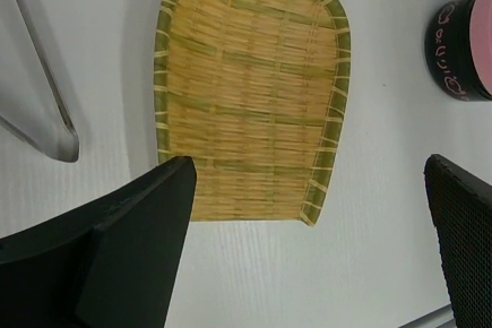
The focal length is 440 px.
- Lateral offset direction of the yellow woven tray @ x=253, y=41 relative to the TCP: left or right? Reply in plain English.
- To line up with the yellow woven tray @ x=253, y=41, the gripper must shift left.
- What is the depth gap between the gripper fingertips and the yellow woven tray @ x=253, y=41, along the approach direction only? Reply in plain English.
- Only counting the approach direction, the yellow woven tray @ x=253, y=41 is forward of the fingertip plane by 0.203 meters.
